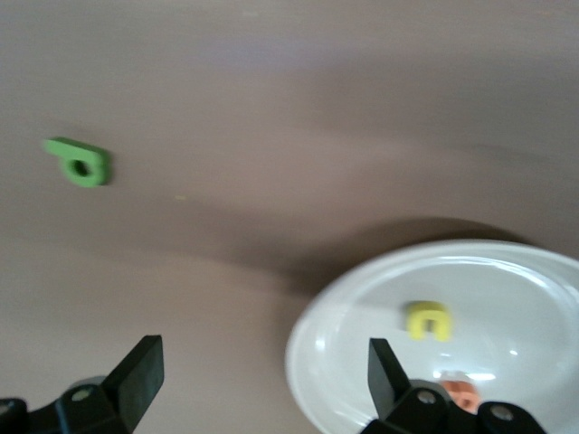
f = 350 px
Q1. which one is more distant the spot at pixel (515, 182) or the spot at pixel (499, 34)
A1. I think the spot at pixel (515, 182).

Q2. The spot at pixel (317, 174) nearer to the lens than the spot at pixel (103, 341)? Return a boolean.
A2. True

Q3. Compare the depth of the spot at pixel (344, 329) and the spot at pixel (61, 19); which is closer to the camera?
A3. Pretty sure it's the spot at pixel (61, 19).

